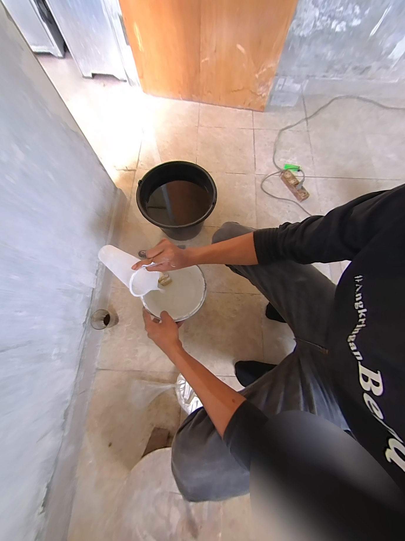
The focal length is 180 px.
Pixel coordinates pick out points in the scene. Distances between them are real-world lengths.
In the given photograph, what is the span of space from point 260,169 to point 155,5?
2.453ft

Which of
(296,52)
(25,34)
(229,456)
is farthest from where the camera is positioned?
(25,34)

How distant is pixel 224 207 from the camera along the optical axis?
832 mm

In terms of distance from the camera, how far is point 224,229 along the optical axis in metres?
0.518

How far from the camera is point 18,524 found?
1.329ft

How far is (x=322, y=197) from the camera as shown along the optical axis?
33.04 inches

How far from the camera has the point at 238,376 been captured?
25.46 inches

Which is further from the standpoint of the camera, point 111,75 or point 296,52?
point 111,75

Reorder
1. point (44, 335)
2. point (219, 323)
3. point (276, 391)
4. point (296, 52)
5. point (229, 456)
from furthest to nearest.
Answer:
point (296, 52) > point (219, 323) > point (44, 335) > point (276, 391) > point (229, 456)

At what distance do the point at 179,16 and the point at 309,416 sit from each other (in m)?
1.386

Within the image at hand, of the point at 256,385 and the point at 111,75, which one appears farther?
the point at 111,75

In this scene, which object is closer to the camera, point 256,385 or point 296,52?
point 256,385

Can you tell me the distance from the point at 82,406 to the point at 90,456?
0.149 meters

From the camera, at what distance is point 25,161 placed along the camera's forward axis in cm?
38.9

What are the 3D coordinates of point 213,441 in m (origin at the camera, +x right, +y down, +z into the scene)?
(0.019, 0.298, 0.316)

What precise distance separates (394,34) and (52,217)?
1.534m

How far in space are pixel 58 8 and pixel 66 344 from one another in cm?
156.9

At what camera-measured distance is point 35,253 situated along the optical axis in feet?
1.363

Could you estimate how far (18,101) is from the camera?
365 mm

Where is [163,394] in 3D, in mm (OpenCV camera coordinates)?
(-133, 422, 618)

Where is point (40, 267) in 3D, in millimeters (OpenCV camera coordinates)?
(-386, -7, 430)

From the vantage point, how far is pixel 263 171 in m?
0.874

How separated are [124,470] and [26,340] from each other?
1.627ft
